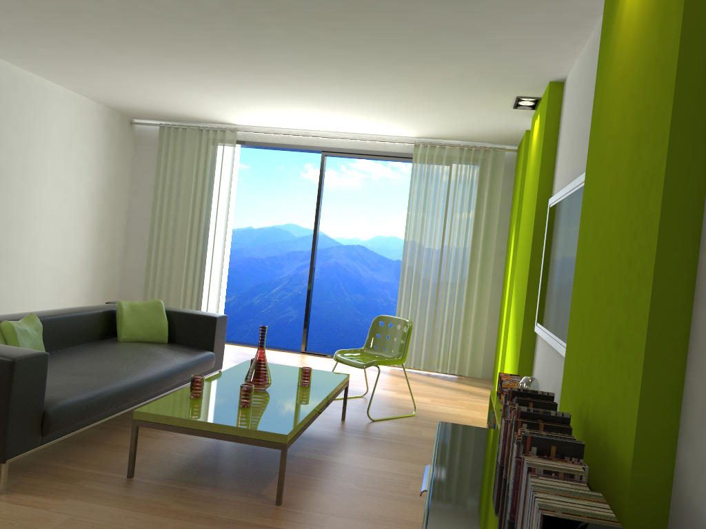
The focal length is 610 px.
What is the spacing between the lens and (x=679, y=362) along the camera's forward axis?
1556mm

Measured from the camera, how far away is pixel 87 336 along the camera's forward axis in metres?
4.55

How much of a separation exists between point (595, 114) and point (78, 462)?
3052 mm

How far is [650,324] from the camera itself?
1569 mm

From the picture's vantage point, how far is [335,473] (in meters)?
3.46

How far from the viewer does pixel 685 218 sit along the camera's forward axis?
155 centimetres

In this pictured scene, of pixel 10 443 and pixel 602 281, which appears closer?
pixel 602 281

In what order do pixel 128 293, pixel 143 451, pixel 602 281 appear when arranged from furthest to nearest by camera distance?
pixel 128 293 → pixel 143 451 → pixel 602 281

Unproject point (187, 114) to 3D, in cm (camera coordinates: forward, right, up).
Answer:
(697, -189, 171)

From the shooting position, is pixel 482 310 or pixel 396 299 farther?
pixel 396 299

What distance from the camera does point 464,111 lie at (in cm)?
551

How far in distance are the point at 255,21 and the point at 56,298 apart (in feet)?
13.5

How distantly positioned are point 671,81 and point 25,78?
5798mm

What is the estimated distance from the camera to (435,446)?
2248 mm

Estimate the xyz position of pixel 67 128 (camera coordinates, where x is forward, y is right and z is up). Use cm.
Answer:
(637, -298, 142)

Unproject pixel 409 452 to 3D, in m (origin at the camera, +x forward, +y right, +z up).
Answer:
(3.99, 0.37, -1.23)

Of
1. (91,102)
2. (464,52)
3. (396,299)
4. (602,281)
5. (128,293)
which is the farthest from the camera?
(396,299)

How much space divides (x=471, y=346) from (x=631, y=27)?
5015 mm

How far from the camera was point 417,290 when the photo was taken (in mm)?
6951

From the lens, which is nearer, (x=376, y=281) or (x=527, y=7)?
(x=527, y=7)

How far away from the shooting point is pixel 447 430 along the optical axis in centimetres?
246

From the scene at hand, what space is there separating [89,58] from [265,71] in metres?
1.49

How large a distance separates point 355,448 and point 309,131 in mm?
4319
